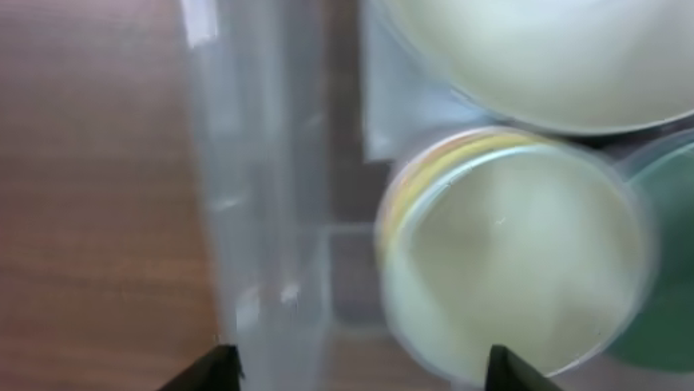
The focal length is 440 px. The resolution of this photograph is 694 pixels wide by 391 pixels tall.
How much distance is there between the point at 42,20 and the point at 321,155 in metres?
0.159

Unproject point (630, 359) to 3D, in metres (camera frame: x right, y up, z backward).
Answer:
(0.139, -0.080, -0.202)

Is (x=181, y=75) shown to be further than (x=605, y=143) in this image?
Yes

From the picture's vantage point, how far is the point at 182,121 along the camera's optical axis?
0.245 meters

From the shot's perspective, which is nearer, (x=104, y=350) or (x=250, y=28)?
(x=250, y=28)

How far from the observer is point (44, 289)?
0.284 metres

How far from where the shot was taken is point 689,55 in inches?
7.17

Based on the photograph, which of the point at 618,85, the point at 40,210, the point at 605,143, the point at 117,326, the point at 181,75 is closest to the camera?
the point at 618,85

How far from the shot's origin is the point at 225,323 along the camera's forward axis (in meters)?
0.284

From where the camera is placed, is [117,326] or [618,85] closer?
[618,85]

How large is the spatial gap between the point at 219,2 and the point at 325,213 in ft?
0.406

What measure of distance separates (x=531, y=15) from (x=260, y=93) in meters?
0.140

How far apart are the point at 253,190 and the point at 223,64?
70mm

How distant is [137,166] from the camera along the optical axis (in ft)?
0.834

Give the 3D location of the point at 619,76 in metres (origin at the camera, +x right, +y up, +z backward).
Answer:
(0.124, 0.054, -0.192)

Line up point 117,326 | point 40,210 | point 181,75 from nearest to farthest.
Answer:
point 181,75, point 40,210, point 117,326

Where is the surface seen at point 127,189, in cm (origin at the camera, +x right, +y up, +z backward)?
(-12.8, 0.3, -25.9)

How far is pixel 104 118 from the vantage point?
0.247 meters

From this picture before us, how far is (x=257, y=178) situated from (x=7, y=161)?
145 millimetres

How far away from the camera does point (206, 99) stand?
24.0cm

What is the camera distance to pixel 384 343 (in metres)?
0.282

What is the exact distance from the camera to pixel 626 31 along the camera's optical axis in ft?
0.648
